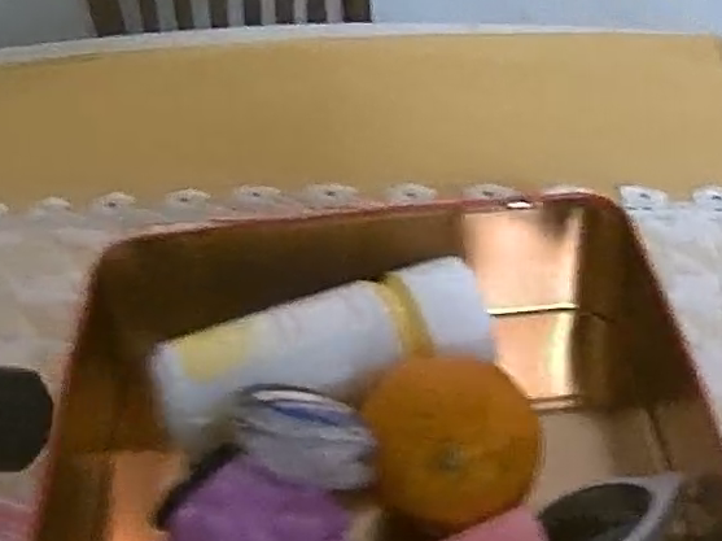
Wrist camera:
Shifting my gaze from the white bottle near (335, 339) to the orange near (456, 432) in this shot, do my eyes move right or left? right
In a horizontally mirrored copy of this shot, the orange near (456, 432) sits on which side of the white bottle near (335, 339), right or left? left
